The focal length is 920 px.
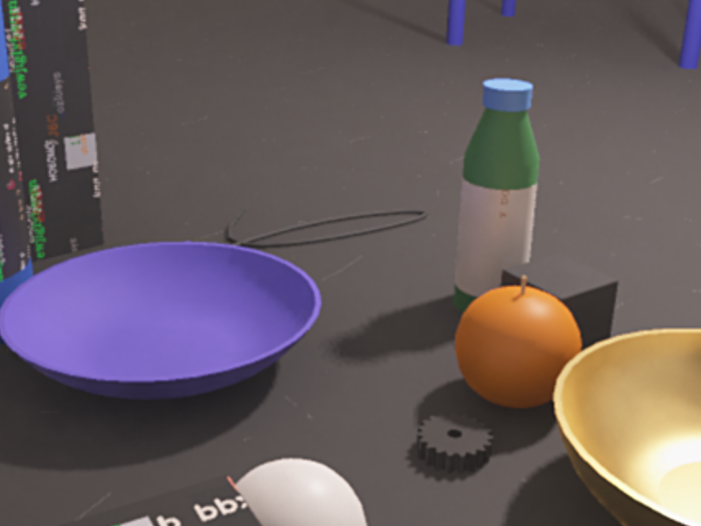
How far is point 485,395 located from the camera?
0.496 meters

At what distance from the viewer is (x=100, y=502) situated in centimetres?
43.0

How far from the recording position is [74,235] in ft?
2.267

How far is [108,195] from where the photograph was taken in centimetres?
81.1

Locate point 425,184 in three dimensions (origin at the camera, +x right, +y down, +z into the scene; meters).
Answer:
(0.070, -0.074, 0.861)

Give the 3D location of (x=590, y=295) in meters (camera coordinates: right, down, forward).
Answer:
(0.141, 0.019, 0.538)

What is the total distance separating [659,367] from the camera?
487 millimetres

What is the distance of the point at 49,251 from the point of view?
68.3 cm

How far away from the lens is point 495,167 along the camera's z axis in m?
0.567

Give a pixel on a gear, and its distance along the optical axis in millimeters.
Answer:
(454, 443), 458 millimeters

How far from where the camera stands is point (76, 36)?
2.108 ft

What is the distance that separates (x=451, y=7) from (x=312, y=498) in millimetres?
1291
